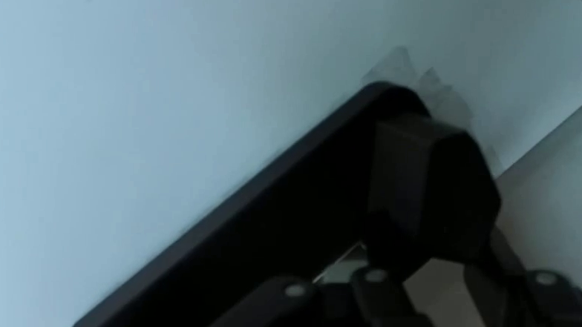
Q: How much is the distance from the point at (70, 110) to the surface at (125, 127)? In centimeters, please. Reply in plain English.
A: 1.6 centimeters
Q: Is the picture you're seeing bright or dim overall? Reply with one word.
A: Dim
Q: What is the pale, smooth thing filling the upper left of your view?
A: A plain, pale bluish surface
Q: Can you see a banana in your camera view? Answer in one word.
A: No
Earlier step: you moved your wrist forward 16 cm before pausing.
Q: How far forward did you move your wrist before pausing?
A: I moved my wrist forward 16 cm before pausing.
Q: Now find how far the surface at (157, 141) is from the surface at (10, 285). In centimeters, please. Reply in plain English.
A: They're about 6.5 centimeters apart.
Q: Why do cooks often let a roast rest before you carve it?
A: Resting lets the juices settle back through the meat so fewer run out when it's cut.
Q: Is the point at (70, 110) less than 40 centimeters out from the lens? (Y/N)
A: Y
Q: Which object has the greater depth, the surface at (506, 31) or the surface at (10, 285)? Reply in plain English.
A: The surface at (506, 31) is further.
